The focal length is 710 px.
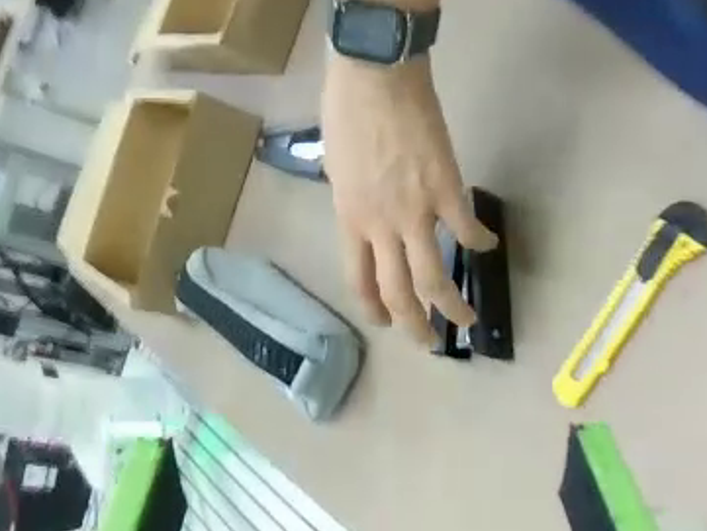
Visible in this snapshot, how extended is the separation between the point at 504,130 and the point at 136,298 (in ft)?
1.356

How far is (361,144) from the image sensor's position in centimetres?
41.0

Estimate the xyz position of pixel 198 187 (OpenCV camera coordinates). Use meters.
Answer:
(-0.163, -0.083, 0.731)

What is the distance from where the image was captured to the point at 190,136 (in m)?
0.713

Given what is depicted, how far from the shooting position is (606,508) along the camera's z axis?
0.106 m

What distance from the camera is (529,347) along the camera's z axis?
1.528 feet

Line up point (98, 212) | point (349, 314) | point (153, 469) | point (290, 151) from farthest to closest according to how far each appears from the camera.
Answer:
point (98, 212) > point (290, 151) > point (349, 314) > point (153, 469)

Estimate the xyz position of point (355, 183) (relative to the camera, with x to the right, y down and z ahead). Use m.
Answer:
(0.001, -0.049, 0.417)

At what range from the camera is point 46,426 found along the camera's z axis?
3.030ft

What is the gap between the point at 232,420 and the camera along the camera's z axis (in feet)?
2.234

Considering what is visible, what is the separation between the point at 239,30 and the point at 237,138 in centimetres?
11.7

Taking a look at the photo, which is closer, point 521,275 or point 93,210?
point 521,275

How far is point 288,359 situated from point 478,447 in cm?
15.8

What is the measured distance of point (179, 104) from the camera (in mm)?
808

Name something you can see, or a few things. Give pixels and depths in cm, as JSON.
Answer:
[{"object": "yellow knife", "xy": [627, 304], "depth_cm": 41.7}]

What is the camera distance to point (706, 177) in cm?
39.9

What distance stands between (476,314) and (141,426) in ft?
2.289

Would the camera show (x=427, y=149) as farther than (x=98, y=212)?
No
